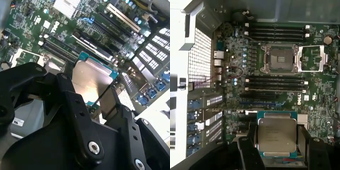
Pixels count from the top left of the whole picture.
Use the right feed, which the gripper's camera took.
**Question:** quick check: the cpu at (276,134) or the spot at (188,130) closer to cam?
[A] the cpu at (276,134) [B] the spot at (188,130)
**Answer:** [A]

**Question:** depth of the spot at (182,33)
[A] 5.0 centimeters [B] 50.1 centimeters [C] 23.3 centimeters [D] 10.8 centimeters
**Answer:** [C]

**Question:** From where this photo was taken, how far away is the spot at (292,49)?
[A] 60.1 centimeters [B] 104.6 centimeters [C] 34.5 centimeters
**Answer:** [C]

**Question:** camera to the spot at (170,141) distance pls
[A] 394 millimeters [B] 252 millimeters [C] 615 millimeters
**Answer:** [A]

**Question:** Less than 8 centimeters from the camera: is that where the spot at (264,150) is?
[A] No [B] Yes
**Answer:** [A]

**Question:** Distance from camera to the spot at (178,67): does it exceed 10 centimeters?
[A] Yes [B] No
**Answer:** [A]

